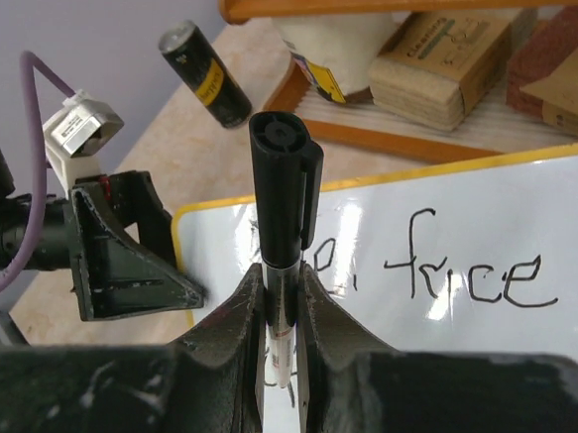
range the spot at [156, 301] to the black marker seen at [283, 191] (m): 0.241
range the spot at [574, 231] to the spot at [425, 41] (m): 0.259
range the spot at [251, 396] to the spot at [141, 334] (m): 0.420
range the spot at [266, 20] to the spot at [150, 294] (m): 0.570
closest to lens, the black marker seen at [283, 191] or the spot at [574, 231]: black marker seen at [283, 191]
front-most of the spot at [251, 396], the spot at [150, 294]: spot at [251, 396]
